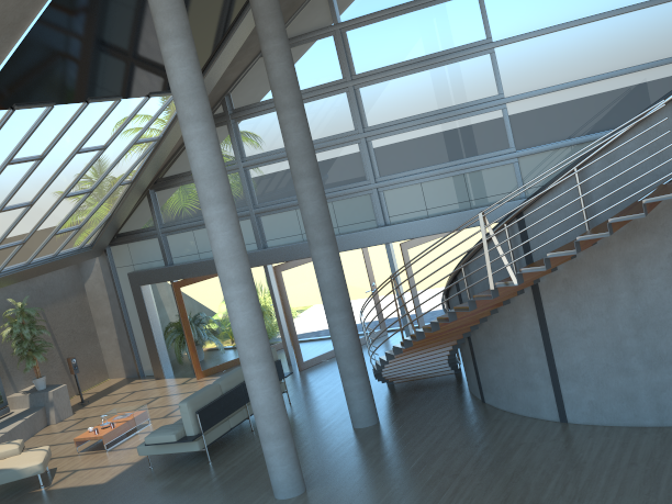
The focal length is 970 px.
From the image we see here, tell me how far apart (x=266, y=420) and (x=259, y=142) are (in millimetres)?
7705

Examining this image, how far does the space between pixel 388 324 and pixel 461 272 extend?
7.36 meters

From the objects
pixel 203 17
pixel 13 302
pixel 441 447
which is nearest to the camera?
pixel 441 447

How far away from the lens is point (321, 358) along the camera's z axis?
17921 millimetres

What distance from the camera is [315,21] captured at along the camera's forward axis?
16.7m

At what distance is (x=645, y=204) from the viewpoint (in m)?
9.01

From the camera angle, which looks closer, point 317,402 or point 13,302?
point 317,402

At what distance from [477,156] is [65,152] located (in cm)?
654

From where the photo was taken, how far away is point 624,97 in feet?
49.8

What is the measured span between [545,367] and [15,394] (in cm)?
1128

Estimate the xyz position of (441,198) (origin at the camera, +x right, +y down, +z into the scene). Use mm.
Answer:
(1773, -898, 16364)

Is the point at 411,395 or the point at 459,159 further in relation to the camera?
the point at 459,159

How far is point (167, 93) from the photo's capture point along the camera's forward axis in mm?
15660

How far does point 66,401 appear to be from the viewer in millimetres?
18355

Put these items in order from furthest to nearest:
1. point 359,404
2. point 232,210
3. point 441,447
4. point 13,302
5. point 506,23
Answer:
point 13,302, point 506,23, point 359,404, point 441,447, point 232,210

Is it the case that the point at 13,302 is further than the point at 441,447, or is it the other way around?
the point at 13,302

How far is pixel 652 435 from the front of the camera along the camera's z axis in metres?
10.4

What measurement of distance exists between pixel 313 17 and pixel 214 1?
2.98m

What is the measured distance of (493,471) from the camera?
10.5m

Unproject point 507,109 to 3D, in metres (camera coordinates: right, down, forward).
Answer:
(2.75, -2.29, 15.72)

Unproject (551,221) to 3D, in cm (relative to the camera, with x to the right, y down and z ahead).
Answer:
(241, -34, 1092)

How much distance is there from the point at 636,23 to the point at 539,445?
7.27 metres

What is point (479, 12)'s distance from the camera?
51.1ft
